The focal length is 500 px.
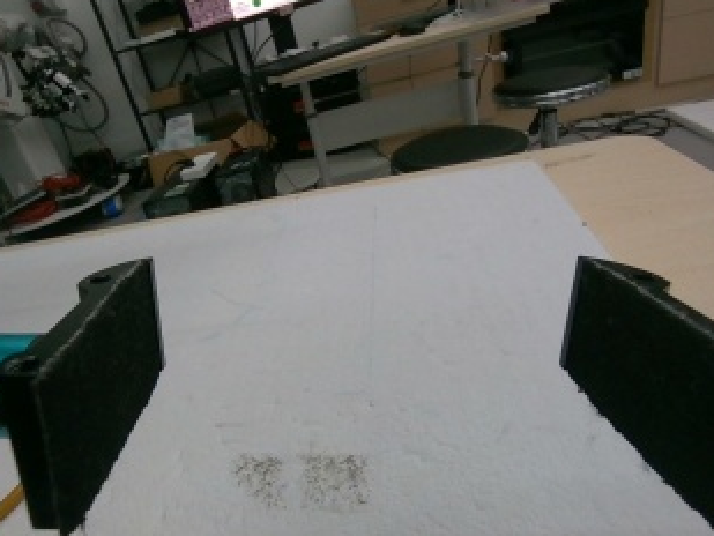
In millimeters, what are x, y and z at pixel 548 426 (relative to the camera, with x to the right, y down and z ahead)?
(66, 55, 182)

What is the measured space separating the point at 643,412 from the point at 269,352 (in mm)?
190

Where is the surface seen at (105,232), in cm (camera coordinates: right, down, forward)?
(-24.9, -3.5, 47.4)

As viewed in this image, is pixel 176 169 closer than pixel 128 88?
Yes

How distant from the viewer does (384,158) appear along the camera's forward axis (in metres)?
2.66

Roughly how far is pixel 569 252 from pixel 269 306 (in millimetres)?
167

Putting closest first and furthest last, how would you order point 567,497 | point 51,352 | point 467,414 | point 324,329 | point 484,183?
1. point 51,352
2. point 567,497
3. point 467,414
4. point 324,329
5. point 484,183

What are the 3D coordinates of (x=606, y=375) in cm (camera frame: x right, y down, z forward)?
(4.3, 1.9, 9.2)

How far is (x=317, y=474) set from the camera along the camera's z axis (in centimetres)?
18.0

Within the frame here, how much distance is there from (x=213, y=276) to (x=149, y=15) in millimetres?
3184

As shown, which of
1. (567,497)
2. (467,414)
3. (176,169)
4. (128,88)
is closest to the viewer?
(567,497)

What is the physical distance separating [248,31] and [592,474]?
329.0cm

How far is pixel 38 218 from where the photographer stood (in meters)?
2.54

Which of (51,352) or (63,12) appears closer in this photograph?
(51,352)

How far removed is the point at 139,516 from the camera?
176 millimetres

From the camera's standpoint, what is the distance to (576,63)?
246.3 centimetres

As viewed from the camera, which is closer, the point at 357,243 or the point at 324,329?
the point at 324,329

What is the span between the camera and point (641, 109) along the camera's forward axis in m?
2.50

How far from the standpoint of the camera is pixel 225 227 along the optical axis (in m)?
0.42

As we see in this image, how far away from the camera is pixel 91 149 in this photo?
3.18 metres

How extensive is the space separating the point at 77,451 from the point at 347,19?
3.10m

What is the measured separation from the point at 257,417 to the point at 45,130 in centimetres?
332.6

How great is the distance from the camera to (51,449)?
0.06 meters
